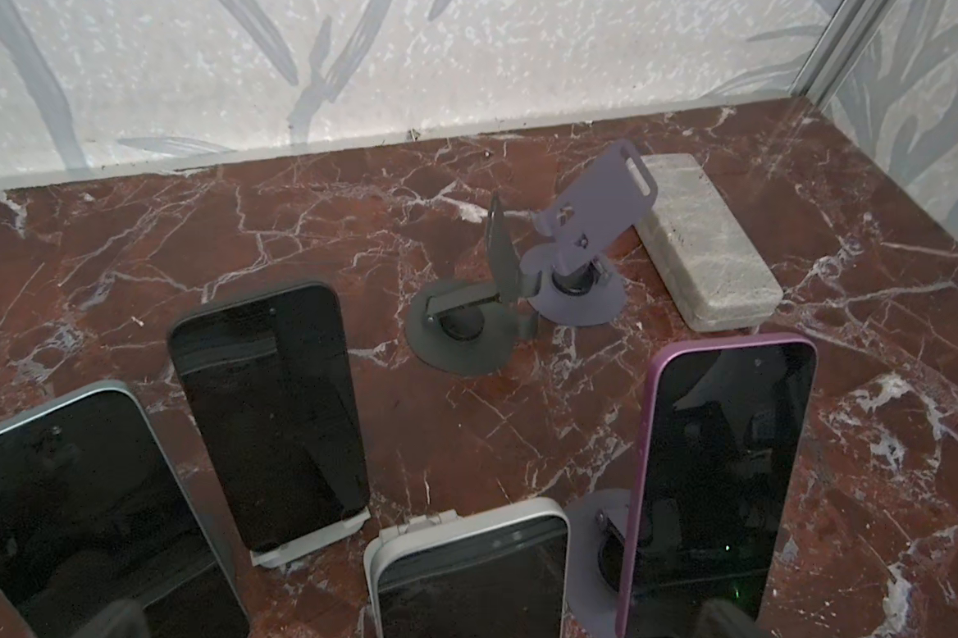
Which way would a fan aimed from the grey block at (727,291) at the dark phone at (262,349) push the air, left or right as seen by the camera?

Left

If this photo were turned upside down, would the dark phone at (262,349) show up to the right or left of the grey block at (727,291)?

Right

